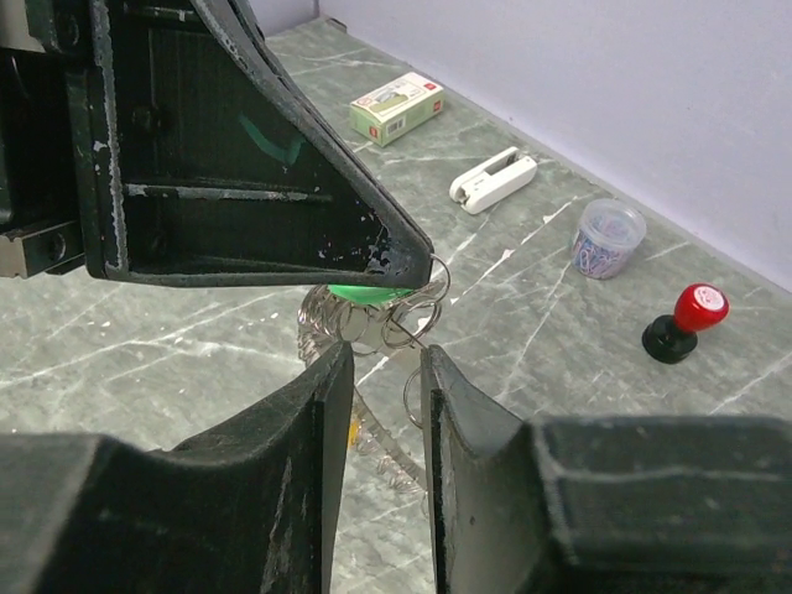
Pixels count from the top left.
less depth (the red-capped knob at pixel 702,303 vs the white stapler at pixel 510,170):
the red-capped knob
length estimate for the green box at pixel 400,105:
5in
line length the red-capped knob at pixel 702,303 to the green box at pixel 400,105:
15in
